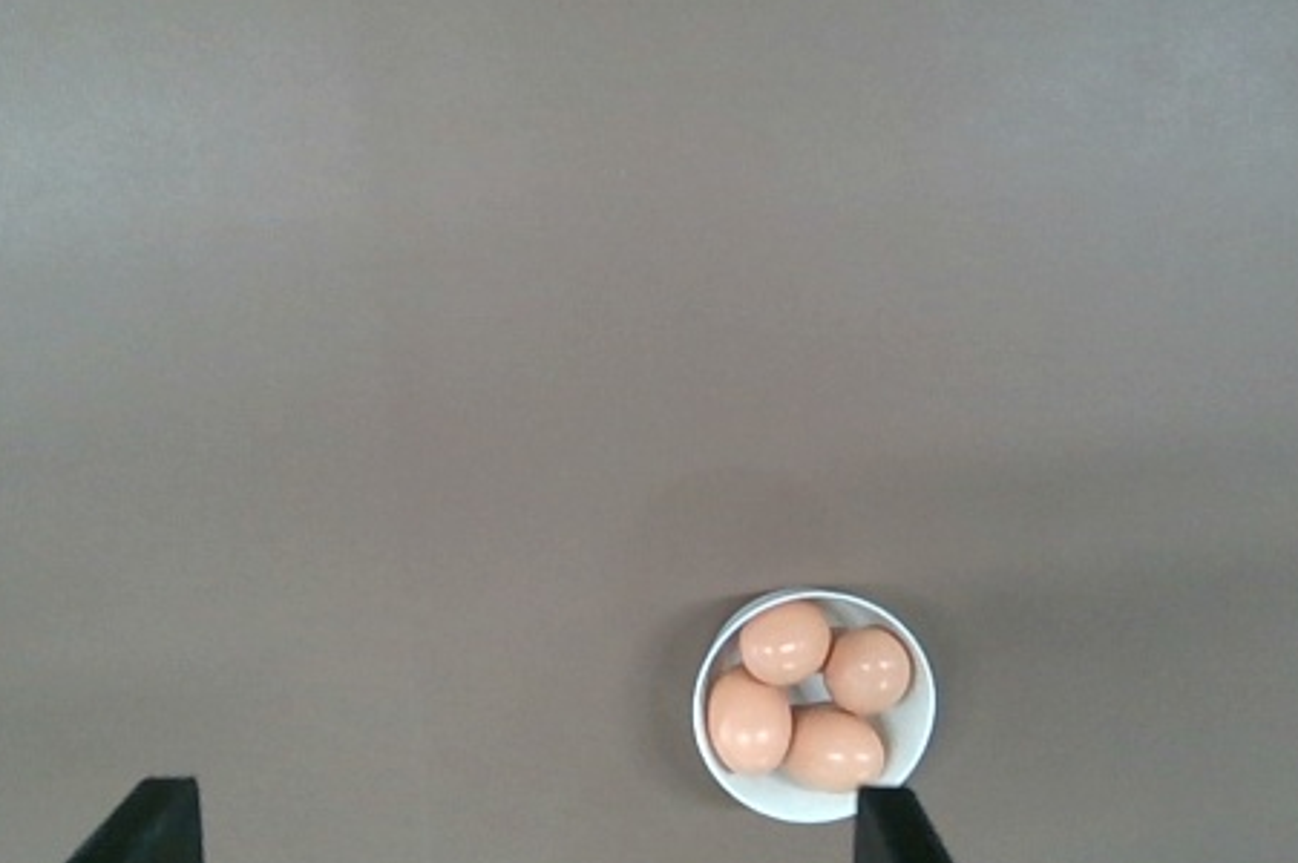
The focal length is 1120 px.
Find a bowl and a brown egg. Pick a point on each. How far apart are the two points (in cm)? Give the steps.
Bowl: pixel (772, 795), depth ≈ 55.6 cm
Brown egg: pixel (781, 642), depth ≈ 53.6 cm
Gap in the image plane ≈ 8.1 cm
Depth gap = 55.6 - 53.6 = 2.0 cm
Straight-line distance = sqrt(gap in the image plane^2 + depth gap^2) = sqrt(8.1^2 + 2.0^2) = 8.3 cm
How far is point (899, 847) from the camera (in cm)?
12.8
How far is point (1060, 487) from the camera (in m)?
0.58
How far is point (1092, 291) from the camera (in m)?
0.57
